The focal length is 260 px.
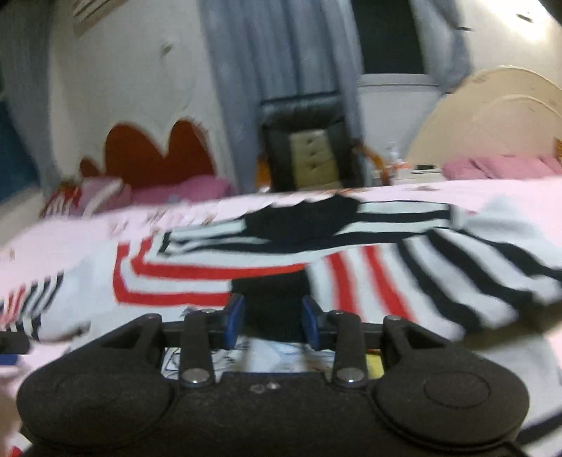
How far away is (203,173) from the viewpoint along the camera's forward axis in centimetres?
163.8

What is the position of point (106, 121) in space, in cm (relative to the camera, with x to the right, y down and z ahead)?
(-131.1, -92.6, 158.1)

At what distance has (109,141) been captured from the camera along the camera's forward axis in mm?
1637

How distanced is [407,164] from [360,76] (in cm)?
57.4

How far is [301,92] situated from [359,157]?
0.46 meters

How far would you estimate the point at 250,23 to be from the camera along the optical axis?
1044 millimetres

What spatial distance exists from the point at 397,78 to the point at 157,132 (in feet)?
5.13

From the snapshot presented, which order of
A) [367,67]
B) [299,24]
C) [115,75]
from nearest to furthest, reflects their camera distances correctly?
1. [299,24]
2. [367,67]
3. [115,75]

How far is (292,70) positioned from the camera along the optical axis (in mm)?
1183

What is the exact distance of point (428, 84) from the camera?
1133 millimetres

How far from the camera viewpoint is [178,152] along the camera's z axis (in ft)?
5.21

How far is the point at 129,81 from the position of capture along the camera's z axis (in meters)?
1.41

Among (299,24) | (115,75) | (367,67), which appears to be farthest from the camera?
(115,75)

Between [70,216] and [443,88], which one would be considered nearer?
[443,88]

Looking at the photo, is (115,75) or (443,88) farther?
(115,75)

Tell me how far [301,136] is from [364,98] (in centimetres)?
49.9

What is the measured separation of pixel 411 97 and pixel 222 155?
121.8 cm

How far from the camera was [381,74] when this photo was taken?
1.19 meters

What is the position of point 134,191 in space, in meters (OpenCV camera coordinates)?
(-1.060, -0.371, 1.749)

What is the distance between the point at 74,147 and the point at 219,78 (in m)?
1.57

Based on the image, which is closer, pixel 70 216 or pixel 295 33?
pixel 295 33

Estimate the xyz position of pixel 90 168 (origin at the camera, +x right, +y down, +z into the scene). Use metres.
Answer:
(-1.582, -0.620, 1.788)

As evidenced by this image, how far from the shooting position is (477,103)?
1.01 metres
